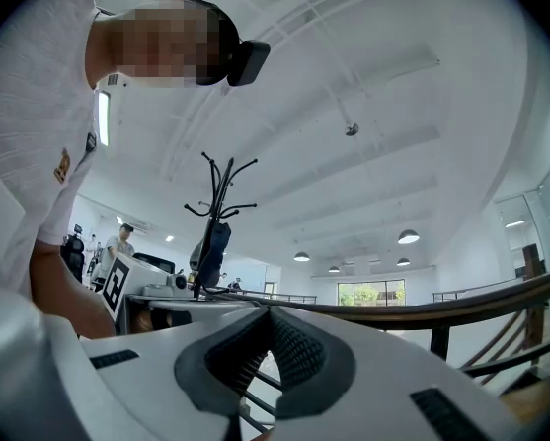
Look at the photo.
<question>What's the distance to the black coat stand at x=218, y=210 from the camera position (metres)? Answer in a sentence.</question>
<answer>Along the camera's viewing axis, the black coat stand at x=218, y=210 is 0.729 m out.</answer>
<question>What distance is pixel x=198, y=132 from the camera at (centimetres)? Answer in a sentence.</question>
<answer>Pixel x=198, y=132 is at a depth of 267.1 cm.</answer>
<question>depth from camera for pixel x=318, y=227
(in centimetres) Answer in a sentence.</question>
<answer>The estimated depth of pixel x=318, y=227 from the camera is 583.8 cm.</answer>
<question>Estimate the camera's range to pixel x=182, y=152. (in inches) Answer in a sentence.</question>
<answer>From the viewpoint of this photo, pixel x=182, y=152 is 121.7 in away.</answer>
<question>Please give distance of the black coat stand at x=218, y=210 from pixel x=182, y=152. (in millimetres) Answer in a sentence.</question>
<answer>The vector from the black coat stand at x=218, y=210 to pixel x=182, y=152 has a length of 3439 mm.</answer>
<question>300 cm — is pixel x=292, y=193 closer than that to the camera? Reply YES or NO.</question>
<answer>NO</answer>
